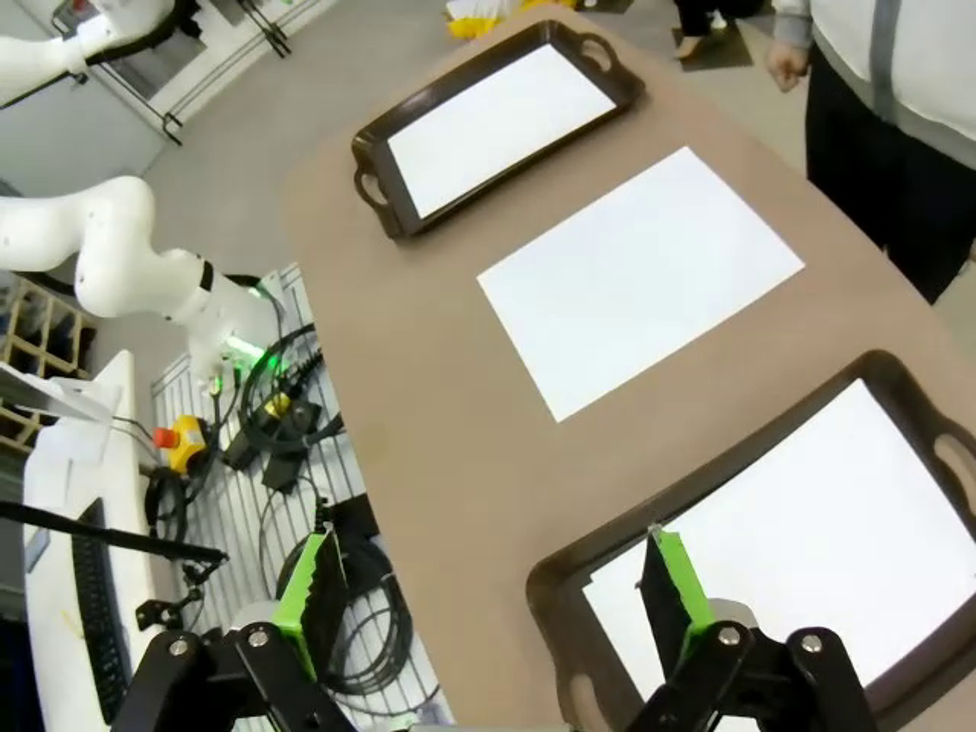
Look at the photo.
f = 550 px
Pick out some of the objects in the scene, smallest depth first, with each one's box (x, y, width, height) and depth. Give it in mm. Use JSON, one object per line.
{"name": "white paper sheet", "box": [584, 381, 392, 317], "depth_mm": 382}
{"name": "brown serving tray", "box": [526, 351, 450, 379], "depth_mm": 434}
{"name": "white paper sheet", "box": [479, 148, 325, 273], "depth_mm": 542}
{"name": "white paper sheet", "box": [389, 44, 226, 174], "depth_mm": 702}
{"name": "black keyboard", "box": [72, 499, 59, 225], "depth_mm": 733}
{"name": "brown serving tray", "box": [352, 20, 292, 218], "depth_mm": 771}
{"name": "black power adapter", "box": [262, 400, 60, 94], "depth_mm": 803}
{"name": "white paper sheet", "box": [23, 422, 49, 90], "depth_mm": 1069}
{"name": "wooden rack", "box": [0, 278, 95, 175], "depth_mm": 2688}

